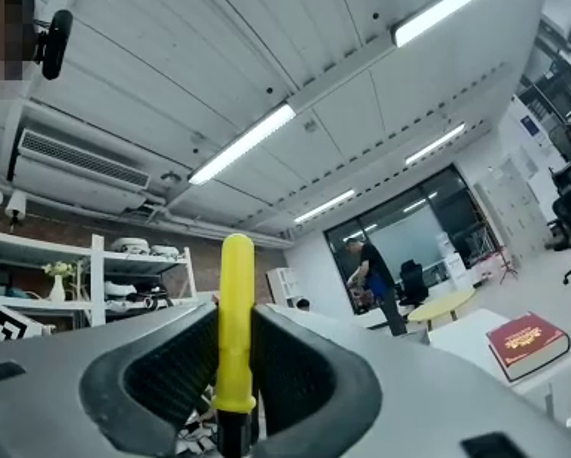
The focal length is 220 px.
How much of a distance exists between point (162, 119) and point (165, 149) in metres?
0.418

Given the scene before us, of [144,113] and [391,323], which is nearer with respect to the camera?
[144,113]

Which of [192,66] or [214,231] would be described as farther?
[214,231]

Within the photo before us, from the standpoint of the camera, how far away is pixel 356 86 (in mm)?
2239

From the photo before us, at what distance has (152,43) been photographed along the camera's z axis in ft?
3.561

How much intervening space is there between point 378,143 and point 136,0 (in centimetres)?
370.3

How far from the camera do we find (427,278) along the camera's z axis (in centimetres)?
489.8

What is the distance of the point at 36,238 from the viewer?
142.4 centimetres

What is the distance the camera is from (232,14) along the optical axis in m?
1.129

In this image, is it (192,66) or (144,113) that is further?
(144,113)

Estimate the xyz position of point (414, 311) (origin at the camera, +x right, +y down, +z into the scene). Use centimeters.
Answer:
(120.5, 77.6, 202.6)

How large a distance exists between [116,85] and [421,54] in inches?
124.63

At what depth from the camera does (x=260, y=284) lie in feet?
15.327

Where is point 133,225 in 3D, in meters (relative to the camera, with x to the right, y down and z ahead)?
(-2.069, 0.001, 2.641)

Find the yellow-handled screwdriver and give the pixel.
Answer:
[237, 321]

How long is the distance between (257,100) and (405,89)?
1996 mm

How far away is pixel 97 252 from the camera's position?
4.829 feet

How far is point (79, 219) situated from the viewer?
1954mm
